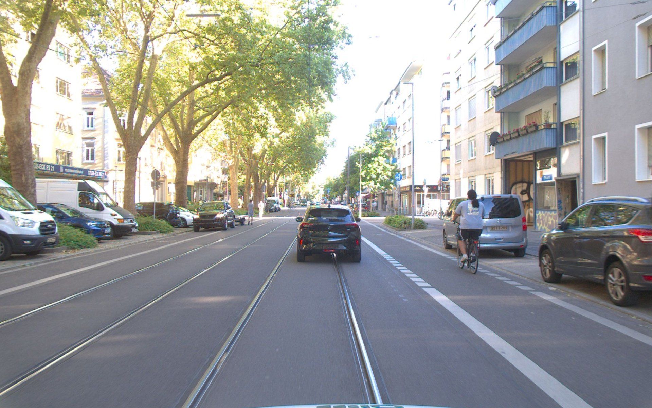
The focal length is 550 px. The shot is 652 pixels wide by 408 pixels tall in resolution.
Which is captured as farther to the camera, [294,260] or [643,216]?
[294,260]

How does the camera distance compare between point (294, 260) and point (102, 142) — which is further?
point (102, 142)

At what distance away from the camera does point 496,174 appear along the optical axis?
3421 centimetres

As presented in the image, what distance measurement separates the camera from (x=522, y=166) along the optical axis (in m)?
32.3

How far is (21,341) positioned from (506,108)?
2971 centimetres

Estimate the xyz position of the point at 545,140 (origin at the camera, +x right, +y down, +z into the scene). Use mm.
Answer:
(9961, -2671, 25547)

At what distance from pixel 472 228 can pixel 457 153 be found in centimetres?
3254

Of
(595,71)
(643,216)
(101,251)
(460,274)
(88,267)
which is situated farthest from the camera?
(595,71)

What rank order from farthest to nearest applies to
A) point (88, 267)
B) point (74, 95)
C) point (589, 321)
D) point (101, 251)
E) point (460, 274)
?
point (74, 95) → point (101, 251) → point (88, 267) → point (460, 274) → point (589, 321)

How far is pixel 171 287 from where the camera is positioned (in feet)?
33.1

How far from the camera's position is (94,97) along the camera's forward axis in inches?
2368

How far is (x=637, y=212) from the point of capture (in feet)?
28.8

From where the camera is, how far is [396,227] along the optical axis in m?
35.5

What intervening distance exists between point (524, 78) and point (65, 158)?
37.1 m

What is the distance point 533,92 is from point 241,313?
23.4 m

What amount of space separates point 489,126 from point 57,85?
34.0m

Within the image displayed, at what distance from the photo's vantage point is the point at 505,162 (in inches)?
1289

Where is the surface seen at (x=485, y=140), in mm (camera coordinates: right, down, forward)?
(10328, -3826, 36691)

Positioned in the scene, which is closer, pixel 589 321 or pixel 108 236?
pixel 589 321

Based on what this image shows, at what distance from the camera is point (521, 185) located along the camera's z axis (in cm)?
3268

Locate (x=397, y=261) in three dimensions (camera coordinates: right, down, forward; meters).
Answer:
(1.82, 1.58, 15.04)

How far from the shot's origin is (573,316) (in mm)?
8035

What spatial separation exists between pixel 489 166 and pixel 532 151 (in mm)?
7506
